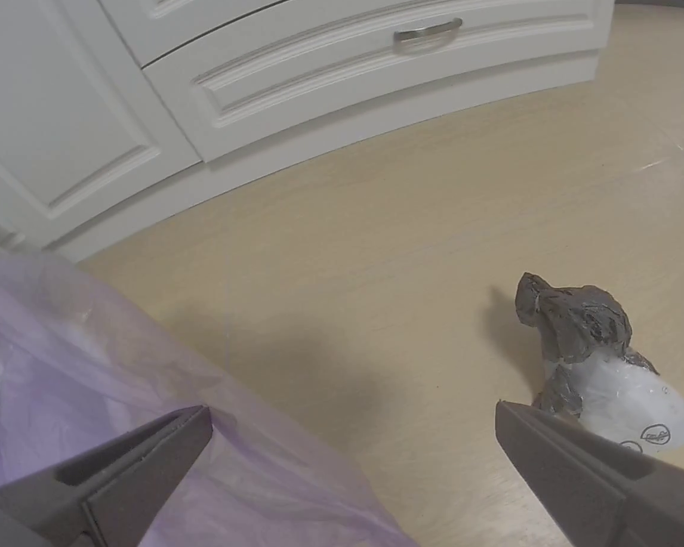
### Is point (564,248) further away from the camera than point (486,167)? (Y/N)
N.

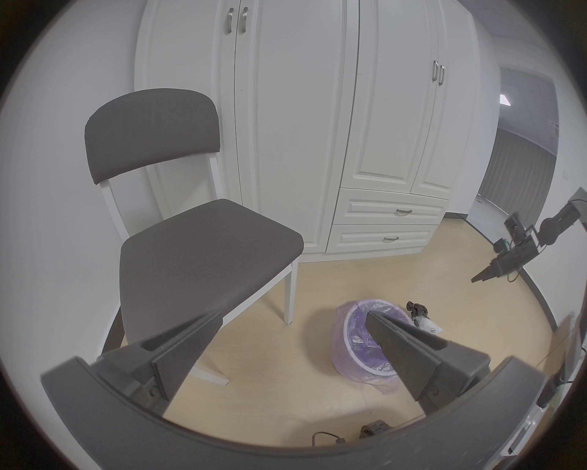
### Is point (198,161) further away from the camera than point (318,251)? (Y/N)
N.

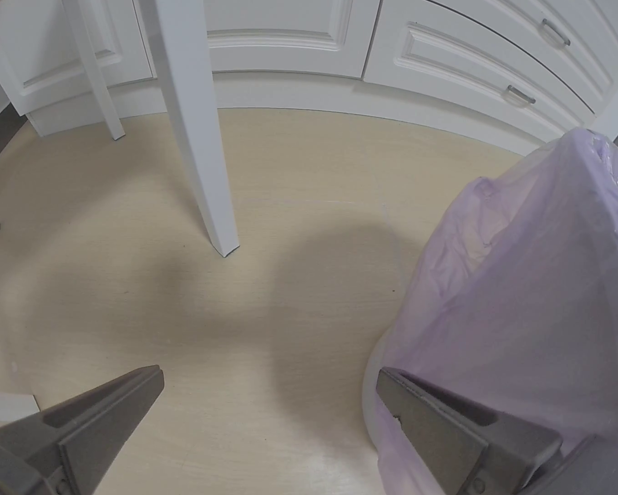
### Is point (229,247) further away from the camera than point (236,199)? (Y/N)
N.

